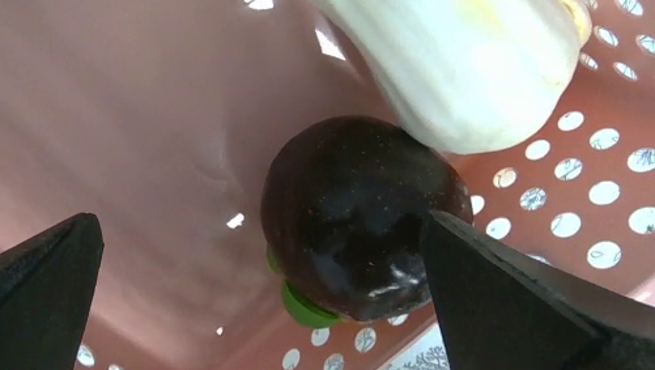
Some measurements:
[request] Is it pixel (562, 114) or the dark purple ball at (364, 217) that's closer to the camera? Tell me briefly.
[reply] Looks like the dark purple ball at (364, 217).
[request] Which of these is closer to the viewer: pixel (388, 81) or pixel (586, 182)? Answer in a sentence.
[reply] Pixel (388, 81) sits closer.
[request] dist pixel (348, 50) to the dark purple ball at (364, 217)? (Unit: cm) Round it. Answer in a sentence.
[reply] That's roughly 6 cm.
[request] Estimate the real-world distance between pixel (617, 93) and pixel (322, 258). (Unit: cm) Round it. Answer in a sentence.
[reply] My estimate is 11 cm.
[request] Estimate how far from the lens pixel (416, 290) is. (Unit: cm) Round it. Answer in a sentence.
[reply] I'd estimate 17 cm.
